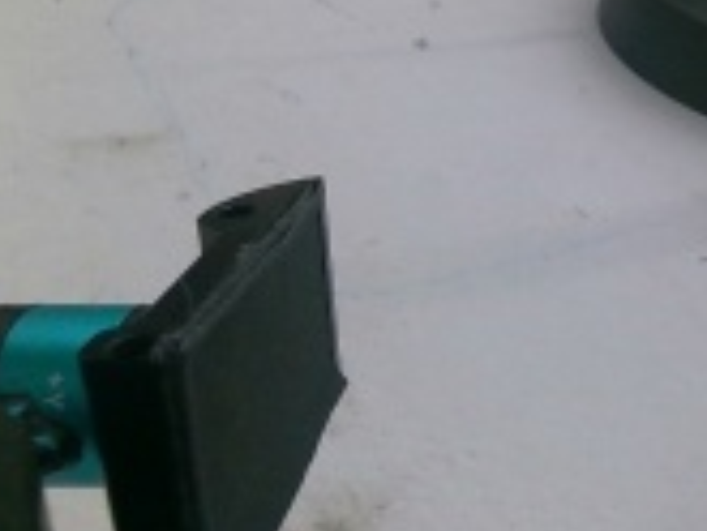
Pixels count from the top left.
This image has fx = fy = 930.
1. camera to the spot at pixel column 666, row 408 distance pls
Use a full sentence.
The camera's distance to the spot at pixel column 666, row 408 comes out to 20 centimeters.
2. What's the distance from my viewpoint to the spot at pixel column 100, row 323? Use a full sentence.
The spot at pixel column 100, row 323 lies at roughly 9 centimeters from the camera.
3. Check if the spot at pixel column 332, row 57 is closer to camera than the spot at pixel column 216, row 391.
No.
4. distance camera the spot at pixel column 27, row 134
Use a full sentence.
The spot at pixel column 27, row 134 lies at roughly 27 centimeters from the camera.
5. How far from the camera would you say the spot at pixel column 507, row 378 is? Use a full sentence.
The estimated depth of the spot at pixel column 507, row 378 from the camera is 21 centimeters.
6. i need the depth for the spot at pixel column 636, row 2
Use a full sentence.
The camera sees the spot at pixel column 636, row 2 at a depth of 31 centimeters.
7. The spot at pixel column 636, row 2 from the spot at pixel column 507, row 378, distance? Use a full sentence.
From the spot at pixel column 636, row 2 to the spot at pixel column 507, row 378 it is 17 centimeters.
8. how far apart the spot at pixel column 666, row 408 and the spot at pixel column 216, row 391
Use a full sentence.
A string stretched from the spot at pixel column 666, row 408 to the spot at pixel column 216, row 391 would measure 15 centimeters.
